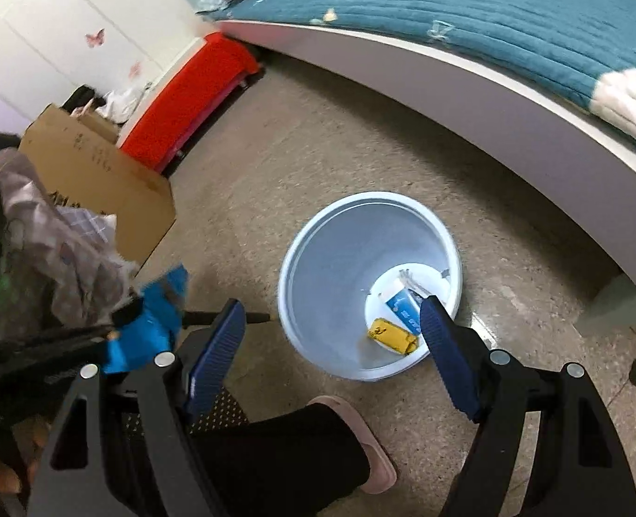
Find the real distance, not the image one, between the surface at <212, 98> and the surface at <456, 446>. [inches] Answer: about 62.8 inches
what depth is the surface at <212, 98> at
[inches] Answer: about 46.9 inches
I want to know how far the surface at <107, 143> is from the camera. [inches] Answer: about 39.6 inches
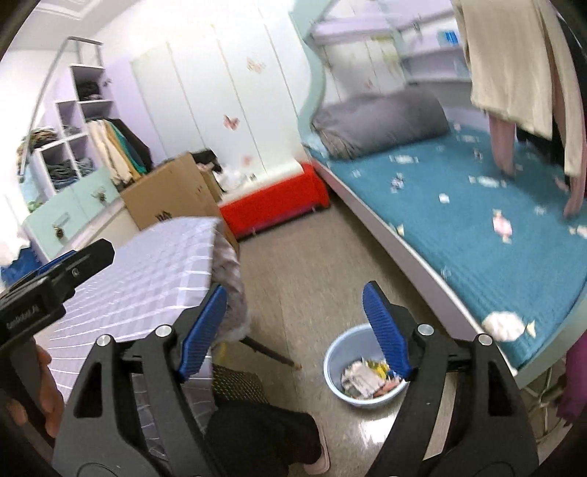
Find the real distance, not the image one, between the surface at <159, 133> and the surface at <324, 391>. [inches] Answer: about 81.0 inches
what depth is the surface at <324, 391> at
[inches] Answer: about 26.5 inches
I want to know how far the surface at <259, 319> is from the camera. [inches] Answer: about 42.4 inches
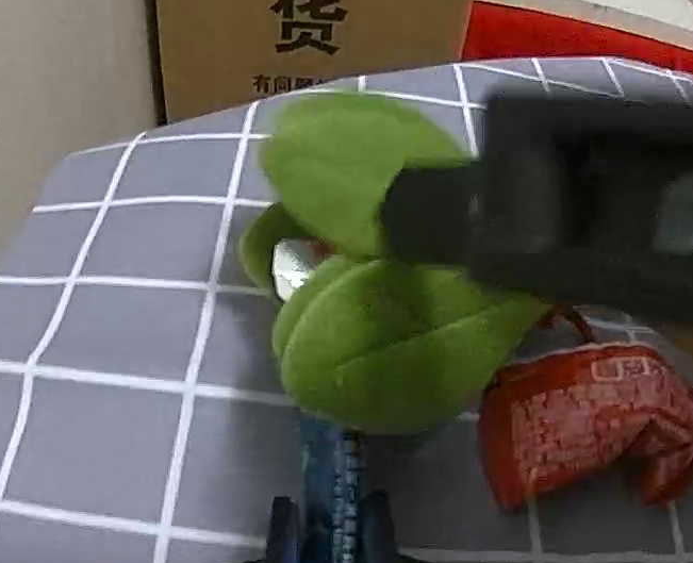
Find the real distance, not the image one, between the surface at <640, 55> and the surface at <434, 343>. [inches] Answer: about 54.2 inches
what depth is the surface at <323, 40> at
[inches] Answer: about 35.5 inches
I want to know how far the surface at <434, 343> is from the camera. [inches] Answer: about 4.5 inches
